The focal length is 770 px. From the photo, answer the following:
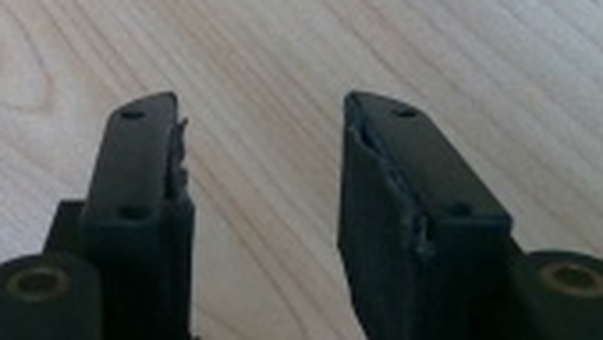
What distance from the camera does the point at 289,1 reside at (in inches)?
6.22

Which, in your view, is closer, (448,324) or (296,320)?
(448,324)

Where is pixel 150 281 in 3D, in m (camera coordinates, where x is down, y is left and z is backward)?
(0.010, 0.014, -0.073)

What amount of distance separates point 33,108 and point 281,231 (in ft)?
0.190

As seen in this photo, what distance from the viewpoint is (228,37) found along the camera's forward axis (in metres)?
0.157

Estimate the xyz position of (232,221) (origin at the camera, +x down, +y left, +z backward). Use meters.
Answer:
(0.011, 0.015, -0.162)

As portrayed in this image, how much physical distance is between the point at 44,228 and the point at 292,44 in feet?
0.212

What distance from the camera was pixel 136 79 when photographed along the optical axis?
6.16 inches

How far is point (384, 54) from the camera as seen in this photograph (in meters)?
0.161

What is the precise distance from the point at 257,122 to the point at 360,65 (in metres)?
0.024

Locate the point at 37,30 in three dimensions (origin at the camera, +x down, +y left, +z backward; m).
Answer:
(-0.029, 0.055, -0.153)

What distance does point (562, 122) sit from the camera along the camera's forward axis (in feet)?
0.546

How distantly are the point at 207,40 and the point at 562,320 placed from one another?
4.16 inches

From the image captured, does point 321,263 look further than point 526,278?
Yes

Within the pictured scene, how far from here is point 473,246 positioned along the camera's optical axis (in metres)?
0.075

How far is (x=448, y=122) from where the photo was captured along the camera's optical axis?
0.164m

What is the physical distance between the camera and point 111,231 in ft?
0.235

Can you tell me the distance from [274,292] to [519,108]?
0.063m

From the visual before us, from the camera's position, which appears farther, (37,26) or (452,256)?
(37,26)

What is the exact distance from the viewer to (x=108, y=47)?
15.5cm

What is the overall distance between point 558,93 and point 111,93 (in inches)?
3.62
